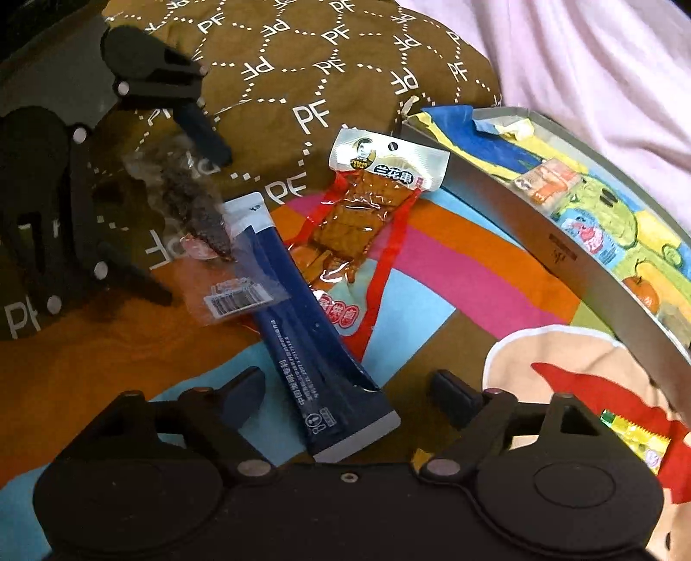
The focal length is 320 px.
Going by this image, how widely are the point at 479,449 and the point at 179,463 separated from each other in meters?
0.064

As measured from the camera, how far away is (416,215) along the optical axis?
0.719ft

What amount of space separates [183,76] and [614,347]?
1.055 ft

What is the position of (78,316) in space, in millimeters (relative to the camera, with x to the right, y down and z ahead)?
(-143, 10, 126)

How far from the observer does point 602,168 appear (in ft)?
0.951

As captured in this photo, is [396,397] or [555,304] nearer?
[396,397]

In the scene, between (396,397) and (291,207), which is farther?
(291,207)

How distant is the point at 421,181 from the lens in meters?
0.204

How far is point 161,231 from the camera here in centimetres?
16.6

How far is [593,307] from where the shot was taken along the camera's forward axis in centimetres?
17.0

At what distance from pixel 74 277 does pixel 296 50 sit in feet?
0.963

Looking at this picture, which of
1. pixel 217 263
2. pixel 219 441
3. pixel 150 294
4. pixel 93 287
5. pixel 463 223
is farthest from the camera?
pixel 463 223

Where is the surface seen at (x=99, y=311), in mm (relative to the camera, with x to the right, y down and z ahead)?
(-132, 8, 133)

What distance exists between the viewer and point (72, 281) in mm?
96

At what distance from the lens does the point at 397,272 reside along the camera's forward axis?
18.6cm

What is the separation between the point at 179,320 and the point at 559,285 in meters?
0.234

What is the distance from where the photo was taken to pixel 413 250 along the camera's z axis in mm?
197

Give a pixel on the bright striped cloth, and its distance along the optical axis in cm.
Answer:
(454,276), 18.6 cm
